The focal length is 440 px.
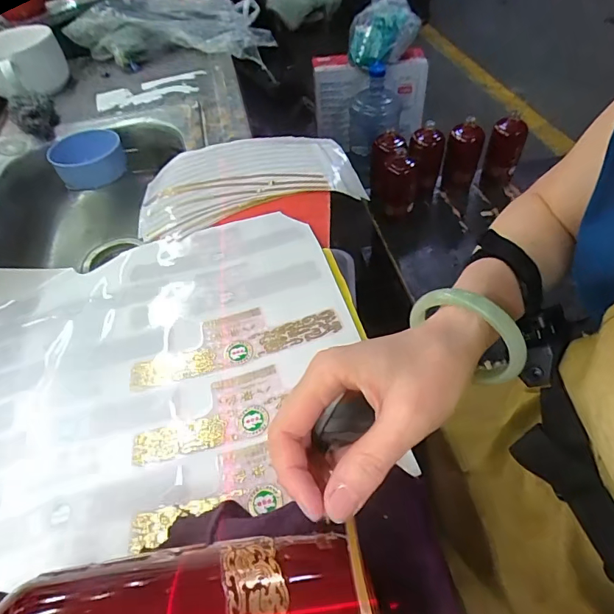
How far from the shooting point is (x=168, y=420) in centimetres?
35.8

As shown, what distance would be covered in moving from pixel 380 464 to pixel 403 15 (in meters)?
2.13

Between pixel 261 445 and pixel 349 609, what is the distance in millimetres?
155

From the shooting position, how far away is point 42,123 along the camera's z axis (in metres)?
0.71

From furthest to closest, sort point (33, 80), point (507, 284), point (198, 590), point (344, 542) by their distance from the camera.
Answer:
point (33, 80) > point (507, 284) > point (344, 542) > point (198, 590)

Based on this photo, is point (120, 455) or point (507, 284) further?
point (120, 455)

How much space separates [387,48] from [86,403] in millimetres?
1823

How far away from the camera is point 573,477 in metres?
0.32

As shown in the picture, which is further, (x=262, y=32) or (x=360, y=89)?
(x=360, y=89)

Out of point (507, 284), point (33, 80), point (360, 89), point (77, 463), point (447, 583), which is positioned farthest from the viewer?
point (360, 89)

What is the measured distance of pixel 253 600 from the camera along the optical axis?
0.615ft

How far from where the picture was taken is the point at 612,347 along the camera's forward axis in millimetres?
229

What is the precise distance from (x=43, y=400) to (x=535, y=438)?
40.7 centimetres

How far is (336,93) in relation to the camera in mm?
1776

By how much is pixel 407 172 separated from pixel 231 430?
85.4cm

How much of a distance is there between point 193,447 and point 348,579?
172mm

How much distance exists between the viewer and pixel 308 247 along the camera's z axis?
463mm

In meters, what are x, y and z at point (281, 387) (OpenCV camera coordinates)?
(-0.021, 0.067, 0.366)

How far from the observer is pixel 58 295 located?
46.0cm

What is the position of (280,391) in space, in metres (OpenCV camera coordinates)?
(-0.022, 0.070, 0.364)

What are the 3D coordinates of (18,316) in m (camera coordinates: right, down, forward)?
(-0.296, 0.009, 0.450)

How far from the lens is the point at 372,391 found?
8.93 inches

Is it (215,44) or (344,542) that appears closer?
(344,542)
